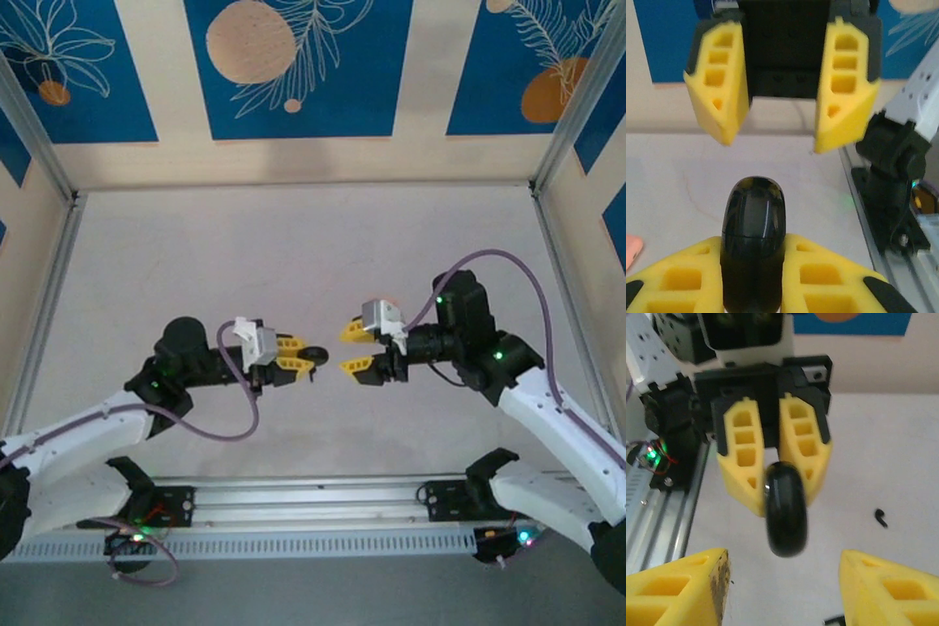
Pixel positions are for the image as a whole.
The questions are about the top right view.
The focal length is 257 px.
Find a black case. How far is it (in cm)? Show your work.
Location: (752, 215)
Edges: (721, 243), (784, 246)
Size in pixels = √((784 − 721)² + (246 − 243)²) = 63 px
Physical size ≈ 1.8 cm
Distance from the camera = focal length × physical size / size in pixels = 257 × 1.8 / 63 = 7.3 cm
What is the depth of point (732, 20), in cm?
14.0
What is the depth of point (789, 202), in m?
0.450
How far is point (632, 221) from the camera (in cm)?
42.9
